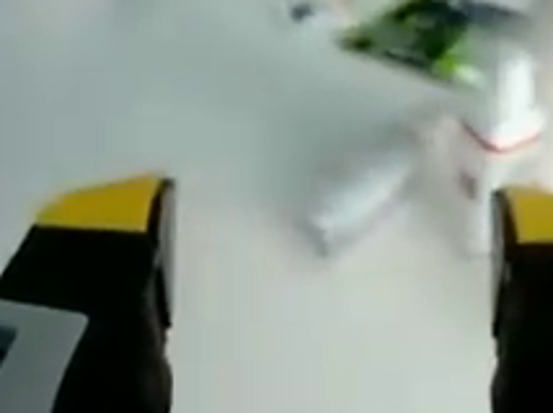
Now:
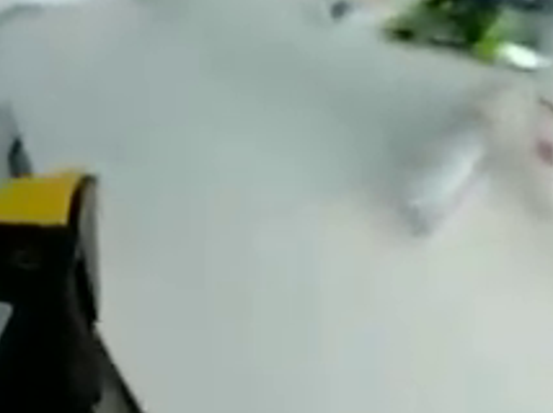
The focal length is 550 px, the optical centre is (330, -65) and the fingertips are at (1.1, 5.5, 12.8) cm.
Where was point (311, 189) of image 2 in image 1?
[234, 196]
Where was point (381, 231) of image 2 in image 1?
[288, 247]
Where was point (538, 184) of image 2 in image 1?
[460, 218]
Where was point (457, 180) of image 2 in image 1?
[371, 203]
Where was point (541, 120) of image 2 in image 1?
[463, 148]
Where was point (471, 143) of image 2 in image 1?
[396, 164]
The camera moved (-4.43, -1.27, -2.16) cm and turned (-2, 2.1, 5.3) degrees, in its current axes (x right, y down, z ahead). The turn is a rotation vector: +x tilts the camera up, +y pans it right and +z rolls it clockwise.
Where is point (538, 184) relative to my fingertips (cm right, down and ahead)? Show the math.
In image 1: (460, 218)
Lens distortion: too large to triangulate
Depth by eye: about 25.5 cm
Right of the camera: about 11.0 cm
Down from the camera: about 13.2 cm
From the fingertips = (right, down, depth) - fingertips = (11.0, 13.2, 25.5) - (1.1, 5.5, 12.8) = (9.9, 7.7, 12.7) cm
Would closing now pinch that exact spot? no
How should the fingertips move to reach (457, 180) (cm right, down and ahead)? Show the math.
In image 1: (371, 203)
Lens distortion: large, but it has little effect on this depth
With the camera's turn undone = (371, 203) rotated by (2, -2.1, -5.3) degrees = (374, 175)
Disparity in x = 374 - 457 = -83 px
Pixels from centre = 374 - 330 = 44 px
Depth = (focal length * move right - pixels from centre * move ahead) / disparity = (550 * (-4.43) - 44 * (-2.16)) / (-83) = (-2436.5 - (-95.04)) / (-83) = -2341.46 / (-83) = 28.2 cm
Right of the camera: about 7.2 cm
Down from the camera: about 13.8 cm
From the fingertips = (right, down, depth) - fingertips = (7.2, 13.8, 28.2) - (1.1, 5.5, 12.8) = (6.1, 8.3, 15.4) cm
Would closing now pinch that exact spot? no
